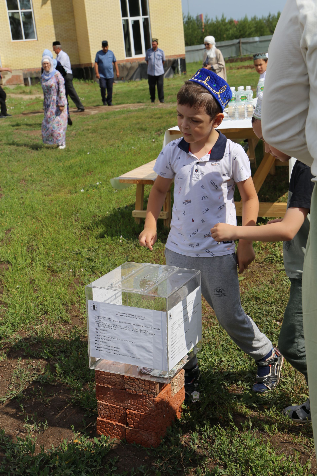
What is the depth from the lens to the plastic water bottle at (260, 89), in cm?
497.7
